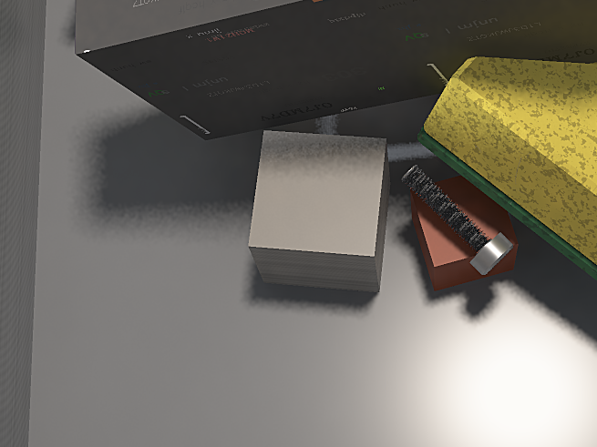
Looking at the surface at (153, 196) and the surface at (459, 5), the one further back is the surface at (153, 196).
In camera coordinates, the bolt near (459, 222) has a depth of 45.4 centimeters.
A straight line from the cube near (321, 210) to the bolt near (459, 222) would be 4.9 centimeters long.
